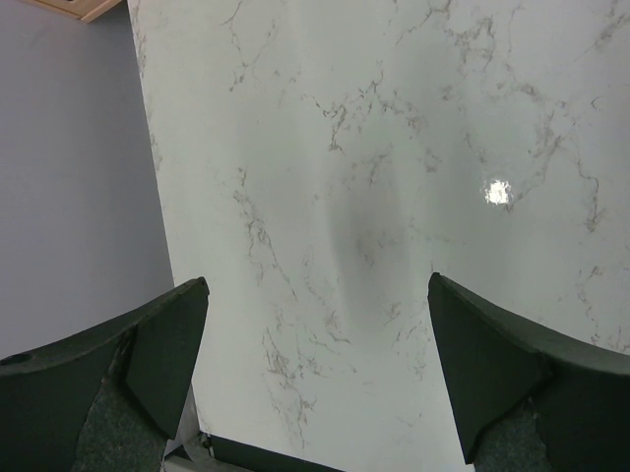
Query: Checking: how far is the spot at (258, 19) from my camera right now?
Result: 22.8 cm
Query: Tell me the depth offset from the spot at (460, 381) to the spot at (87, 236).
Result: 19.1 cm
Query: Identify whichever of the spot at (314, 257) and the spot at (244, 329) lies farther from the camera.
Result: The spot at (244, 329)
